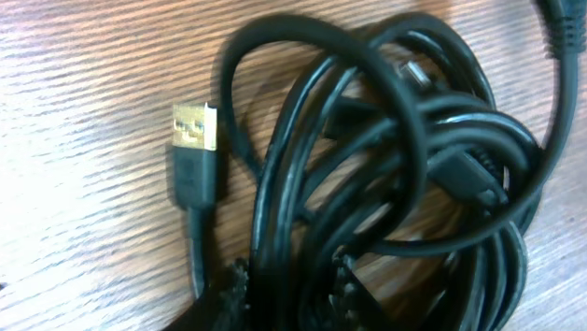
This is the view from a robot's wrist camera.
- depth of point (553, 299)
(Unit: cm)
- approx. 15.8cm
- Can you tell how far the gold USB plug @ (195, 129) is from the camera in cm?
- approx. 8.7cm
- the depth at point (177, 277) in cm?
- approx. 10.1cm
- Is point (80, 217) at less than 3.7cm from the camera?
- no
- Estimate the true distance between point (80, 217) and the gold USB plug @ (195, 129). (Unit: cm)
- approx. 4.5cm
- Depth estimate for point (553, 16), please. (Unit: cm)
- approx. 9.6cm
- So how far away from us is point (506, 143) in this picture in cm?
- approx. 9.5cm
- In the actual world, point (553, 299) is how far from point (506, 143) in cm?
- approx. 12.1cm
